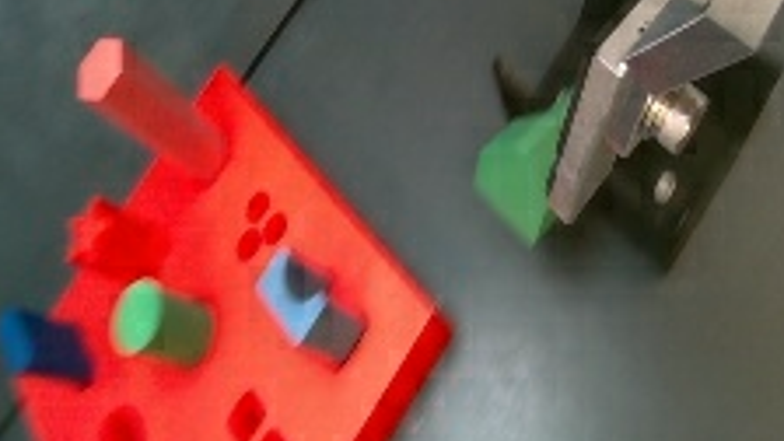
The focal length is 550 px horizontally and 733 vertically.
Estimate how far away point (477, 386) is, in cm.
34.2
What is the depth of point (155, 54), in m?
0.447
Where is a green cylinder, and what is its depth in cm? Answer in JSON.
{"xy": [148, 320], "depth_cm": 31.4}
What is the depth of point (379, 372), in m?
0.313
